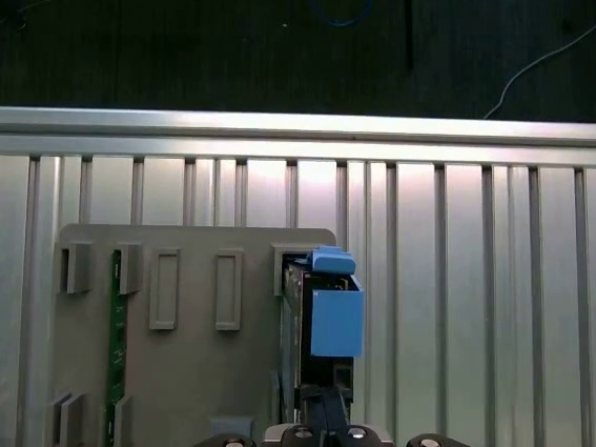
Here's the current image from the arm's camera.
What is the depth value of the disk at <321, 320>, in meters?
0.162 m
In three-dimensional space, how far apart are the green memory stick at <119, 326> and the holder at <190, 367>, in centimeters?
5.9 cm
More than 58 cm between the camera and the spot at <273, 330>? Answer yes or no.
No
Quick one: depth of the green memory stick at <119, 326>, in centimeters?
28.8 cm
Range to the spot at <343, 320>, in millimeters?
164 mm
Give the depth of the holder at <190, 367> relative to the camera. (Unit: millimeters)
303 mm
